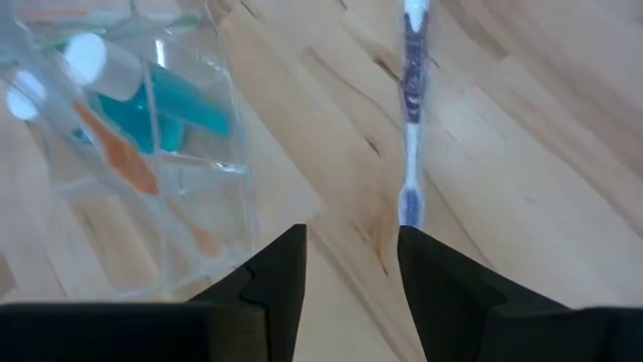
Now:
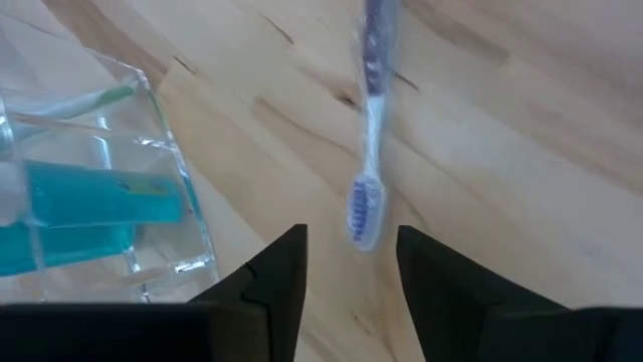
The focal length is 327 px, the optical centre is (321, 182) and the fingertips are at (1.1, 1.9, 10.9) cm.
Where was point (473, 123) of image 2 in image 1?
[475, 100]
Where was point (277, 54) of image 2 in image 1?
[330, 16]
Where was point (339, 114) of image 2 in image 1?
[373, 73]
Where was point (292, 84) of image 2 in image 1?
[339, 43]
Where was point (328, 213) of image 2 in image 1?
[351, 149]
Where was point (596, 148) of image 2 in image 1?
[554, 134]
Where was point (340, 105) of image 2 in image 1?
[375, 66]
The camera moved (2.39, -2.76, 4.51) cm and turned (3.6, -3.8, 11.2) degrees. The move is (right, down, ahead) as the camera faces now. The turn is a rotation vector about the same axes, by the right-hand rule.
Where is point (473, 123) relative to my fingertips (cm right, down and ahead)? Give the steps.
Match in image 1: (475, 100)
Lens distortion: small
Without the rotation = (475, 100) rotated by (-3.6, 3.8, -11.2) degrees = (482, 88)
Parallax in y = 88 - 123 = -35 px
Pixels from centre = 88 - 182 = -94 px
Depth = (focal length * move down - pixels from centre * move ahead) / parallax = (327 * (-2.76) - (-94) * 4.51) / (-35) = (-902.52 - (-423.94)) / (-35) = -478.58 / (-35) = 13.7 cm
Right of the camera = (x - centre x) * depth / focal length = (473 - 321) * 13.7 / 327 = 6.4 cm
Down from the camera = (y - centre y) * depth / focal length = (123 - 182) * 13.7 / 327 = -2.5 cm
From the fingertips = (right, down, depth) - fingertips = (6.4, -2.5, 13.7) - (1.1, 1.9, 10.9) = (5.3, -4.4, 2.8) cm
Between the fingers? no
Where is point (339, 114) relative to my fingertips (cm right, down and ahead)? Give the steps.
Match in image 1: (373, 73)
Lens distortion: small
Without the rotation = (373, 73) rotated by (-3.6, 3.8, -11.2) degrees = (374, 84)
Parallax in x = 374 - 339 = 35 px
Pixels from centre = 374 - 321 = 53 px
Depth = (focal length * move right - pixels from centre * move ahead) / parallax = (327 * 2.39 - 53 * 4.51) / 35 = (781.53 - 239.03) / 35 = 542.5 / 35 = 15.5 cm
Right of the camera = (x - centre x) * depth / focal length = (339 - 321) * 15.5 / 327 = 0.9 cm
Down from the camera = (y - centre y) * depth / focal length = (114 - 182) * 15.5 / 327 = -3.2 cm
From the fingertips = (right, down, depth) - fingertips = (0.9, -3.2, 15.5) - (1.1, 1.9, 10.9) = (-0.2, -5.1, 4.6) cm
Between the fingers? no
